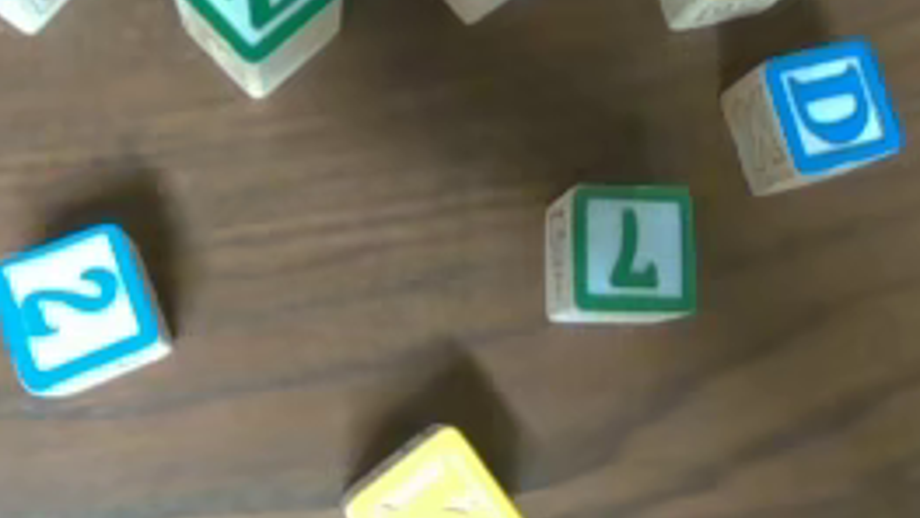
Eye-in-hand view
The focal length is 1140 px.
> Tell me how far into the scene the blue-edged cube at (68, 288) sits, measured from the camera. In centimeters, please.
24.7 cm
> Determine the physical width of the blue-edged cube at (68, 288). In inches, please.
1.3 in
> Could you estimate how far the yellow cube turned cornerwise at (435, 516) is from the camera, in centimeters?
24.8 cm
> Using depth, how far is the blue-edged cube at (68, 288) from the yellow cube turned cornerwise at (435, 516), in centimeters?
9.4 cm
